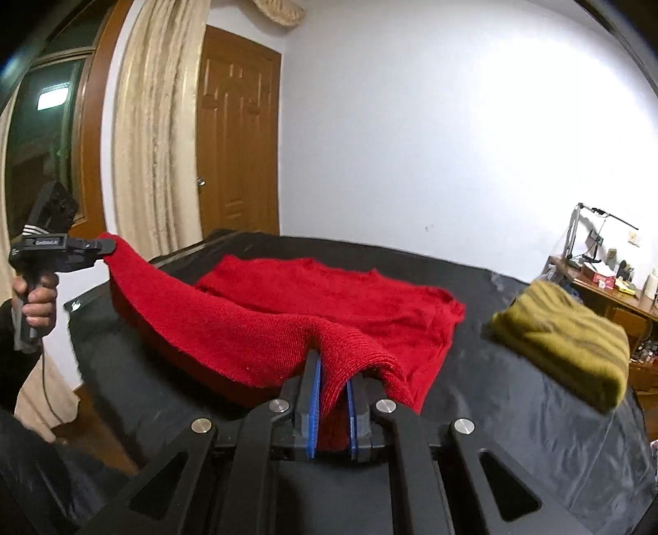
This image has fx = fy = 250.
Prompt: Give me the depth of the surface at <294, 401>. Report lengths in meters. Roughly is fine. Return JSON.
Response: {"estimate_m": 0.08}

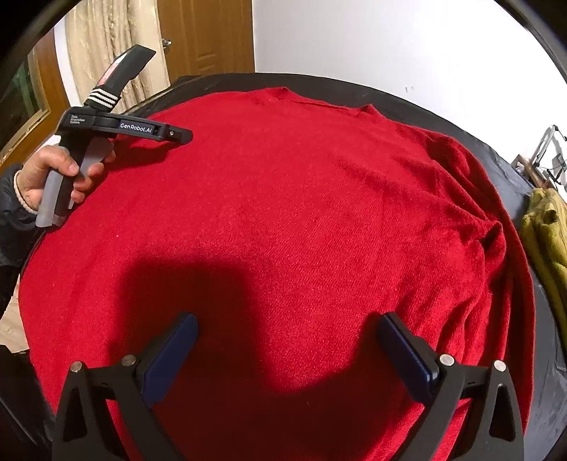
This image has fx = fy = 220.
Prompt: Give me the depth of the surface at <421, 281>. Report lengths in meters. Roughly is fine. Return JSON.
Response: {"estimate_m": 0.11}

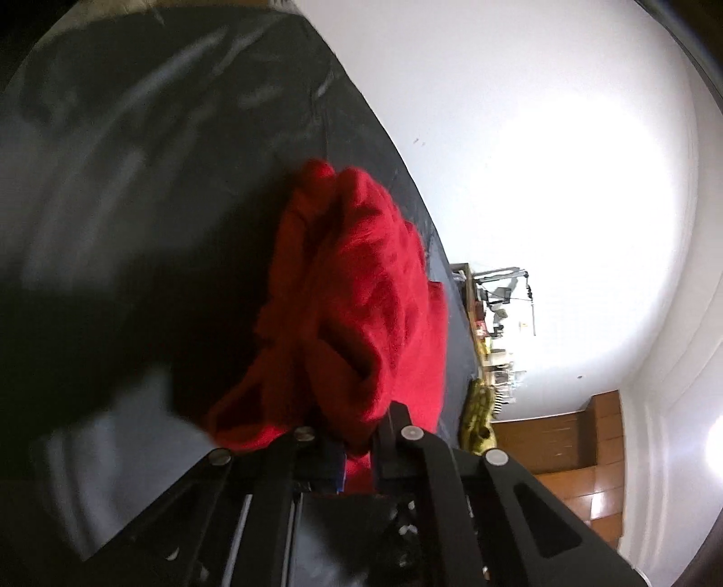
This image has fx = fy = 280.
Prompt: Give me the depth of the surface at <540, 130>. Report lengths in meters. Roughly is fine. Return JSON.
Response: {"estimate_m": 1.04}

